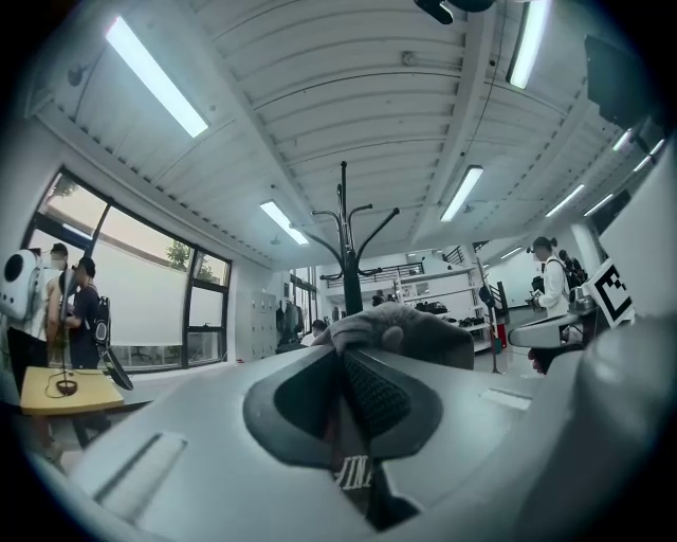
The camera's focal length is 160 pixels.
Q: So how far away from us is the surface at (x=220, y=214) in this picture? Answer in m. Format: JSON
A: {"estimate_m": 2.20}
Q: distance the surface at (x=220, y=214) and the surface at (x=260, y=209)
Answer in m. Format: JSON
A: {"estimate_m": 0.73}
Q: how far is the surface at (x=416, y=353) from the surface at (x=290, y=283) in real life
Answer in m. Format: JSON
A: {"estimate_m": 5.25}
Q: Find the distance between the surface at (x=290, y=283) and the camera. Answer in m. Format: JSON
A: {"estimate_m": 5.09}
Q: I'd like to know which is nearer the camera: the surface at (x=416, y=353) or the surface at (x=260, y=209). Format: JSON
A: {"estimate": "surface at (x=416, y=353)"}
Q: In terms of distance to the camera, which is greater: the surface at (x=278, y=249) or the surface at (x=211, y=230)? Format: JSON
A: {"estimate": "surface at (x=278, y=249)"}
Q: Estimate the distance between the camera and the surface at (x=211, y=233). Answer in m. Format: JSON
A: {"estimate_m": 2.39}
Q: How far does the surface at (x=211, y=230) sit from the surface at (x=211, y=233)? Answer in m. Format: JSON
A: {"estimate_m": 0.06}
